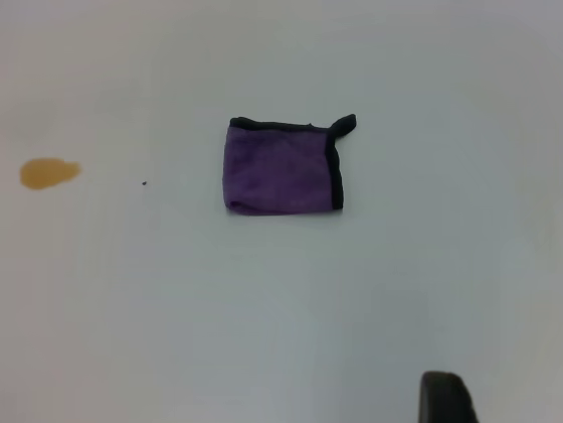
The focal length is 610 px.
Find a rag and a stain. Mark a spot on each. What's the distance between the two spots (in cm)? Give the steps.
Rag: at (283, 168), depth ≈ 58.9 cm
Stain: at (47, 174), depth ≈ 59.3 cm
Difference across the image ≈ 22.6 cm
Depth difference = 59.3 - 58.9 = 0.4 cm
Distance = √(difference across the image² + depth difference²) = √(22.6² + 0.4²) = 22.6 cm
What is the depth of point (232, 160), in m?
0.589
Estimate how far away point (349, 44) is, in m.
0.707
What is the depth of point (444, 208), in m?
0.584
